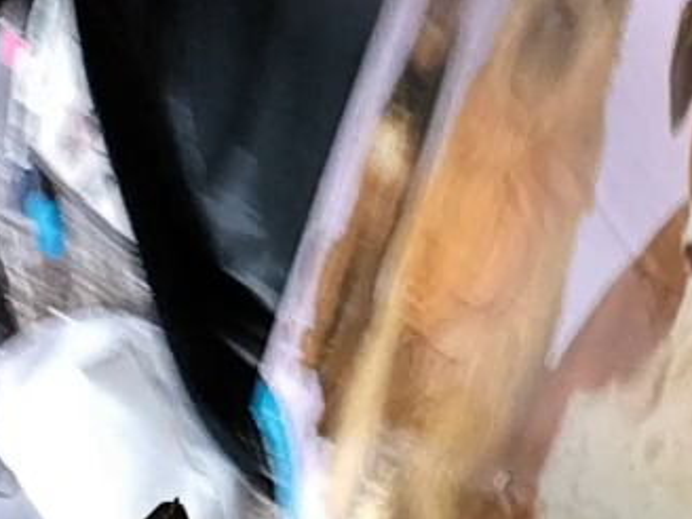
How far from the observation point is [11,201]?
592 millimetres

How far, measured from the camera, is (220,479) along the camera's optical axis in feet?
0.933

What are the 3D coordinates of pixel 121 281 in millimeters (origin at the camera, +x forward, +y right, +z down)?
(388, -124, 14)

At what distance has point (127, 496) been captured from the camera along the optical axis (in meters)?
0.280

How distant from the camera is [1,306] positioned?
2.076 feet

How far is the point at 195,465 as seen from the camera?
28.2 centimetres

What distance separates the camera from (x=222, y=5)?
0.206m

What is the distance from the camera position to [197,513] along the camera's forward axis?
0.923ft

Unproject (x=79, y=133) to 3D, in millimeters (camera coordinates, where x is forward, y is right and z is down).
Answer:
(413, -162, -73)

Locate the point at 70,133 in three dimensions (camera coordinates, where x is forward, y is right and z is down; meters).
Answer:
(0.422, -0.172, -0.074)

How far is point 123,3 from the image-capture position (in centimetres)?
23.5

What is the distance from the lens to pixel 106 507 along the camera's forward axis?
28.2 cm
